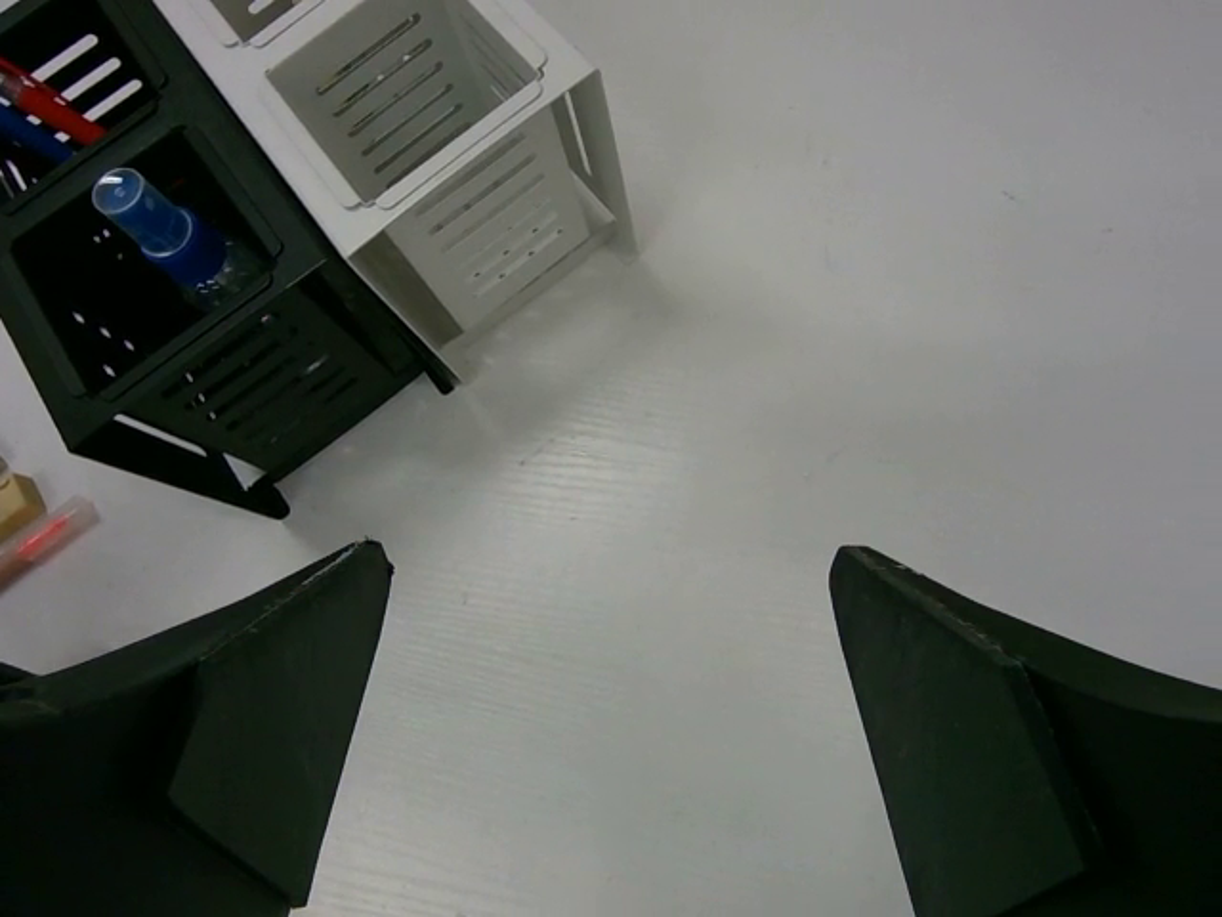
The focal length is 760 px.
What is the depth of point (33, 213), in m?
0.267
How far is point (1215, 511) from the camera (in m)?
0.310
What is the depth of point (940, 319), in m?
0.346
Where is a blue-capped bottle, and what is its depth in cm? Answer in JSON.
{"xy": [205, 262], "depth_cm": 26.4}
